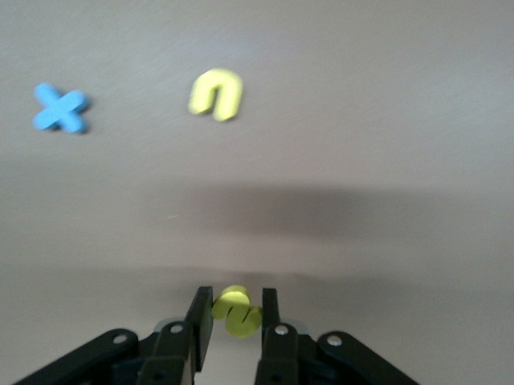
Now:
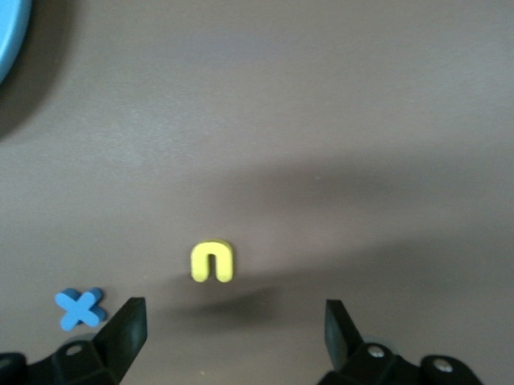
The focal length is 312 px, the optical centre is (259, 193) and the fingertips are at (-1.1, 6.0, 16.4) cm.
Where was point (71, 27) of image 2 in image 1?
out of view
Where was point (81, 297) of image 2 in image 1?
[64, 97]
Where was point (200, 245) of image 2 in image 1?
[209, 72]
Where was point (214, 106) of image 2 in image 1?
out of view
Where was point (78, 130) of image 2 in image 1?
out of view
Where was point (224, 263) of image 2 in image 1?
[228, 98]
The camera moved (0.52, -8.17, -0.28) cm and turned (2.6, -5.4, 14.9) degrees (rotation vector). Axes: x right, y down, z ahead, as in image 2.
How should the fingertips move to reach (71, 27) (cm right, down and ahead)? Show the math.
Match in image 1: out of view, so can't triangulate
Depth ≈ 17.4 cm
Right of the camera ≈ -10.6 cm
Down from the camera ≈ -9.4 cm
From the fingertips = (right, down, depth) − fingertips = (-10.6, -9.4, 17.4) − (-1.1, 6.0, 16.4) = (-9.5, -15.4, 1.0) cm
Between the fingers? no
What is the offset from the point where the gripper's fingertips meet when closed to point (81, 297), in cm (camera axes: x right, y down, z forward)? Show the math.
Match in image 1: (64, 97)
Lens distortion: small
With the camera's turn undone = (64, 97) rotated by (-2.6, 5.4, -14.9) degrees = (89, 163)
Shift in y = 163 − 297 = -134 px
Pixels from centre = 163 − 193 = -30 px
Depth = (focal length × move down − pixels from centre × move ahead) ÷ shift = (312 × (-8.17) − (-30) × (-0.28)) ÷ (-134) = (-2549.04 − 8.4) ÷ (-134) = -2557.44 ÷ (-134) = 19.1 cm
Right of the camera = (x − centre x) × depth ÷ focal length = (81 − 259) × 19.1 ÷ 312 = -10.9 cm
Down from the camera = (y − centre y) × depth ÷ focal length = (297 − 193) × 19.1 ÷ 312 = 6.4 cm
From the fingertips = (right, down, depth) − fingertips = (-10.9, 6.4, 19.1) − (-1.1, 6.0, 16.4) = (-9.8, 0.4, 2.7) cm
Between the fingers? no
